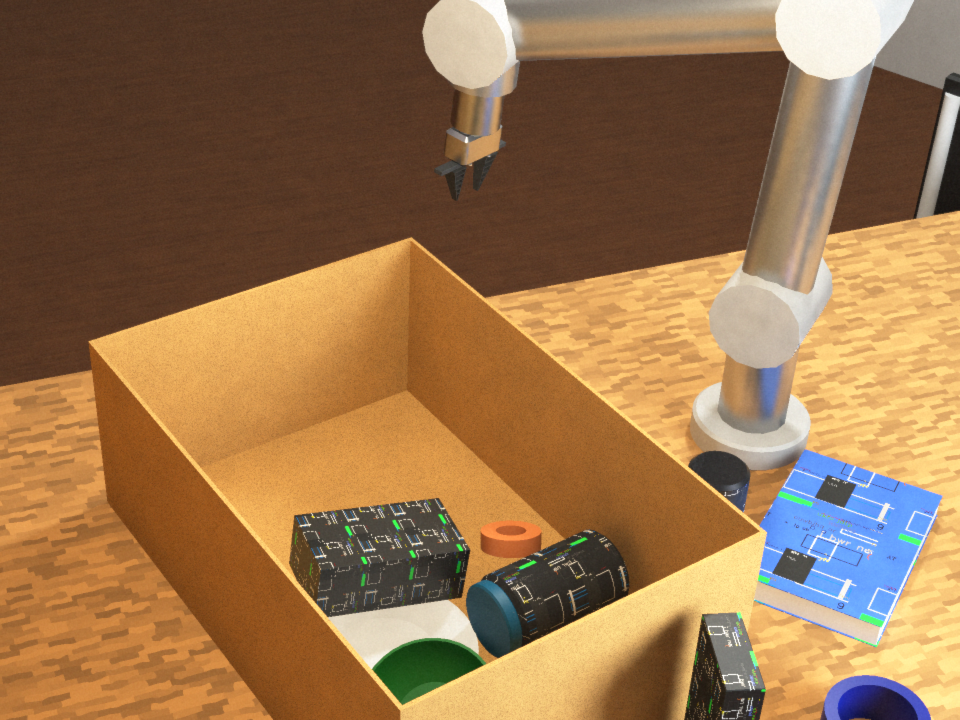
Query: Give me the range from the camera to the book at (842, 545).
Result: approx. 1.78m
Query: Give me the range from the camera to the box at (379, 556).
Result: approx. 1.64m
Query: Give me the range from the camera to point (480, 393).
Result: approx. 1.87m
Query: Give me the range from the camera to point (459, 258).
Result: approx. 3.77m
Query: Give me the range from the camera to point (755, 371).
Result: approx. 1.88m
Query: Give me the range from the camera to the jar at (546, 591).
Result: approx. 1.62m
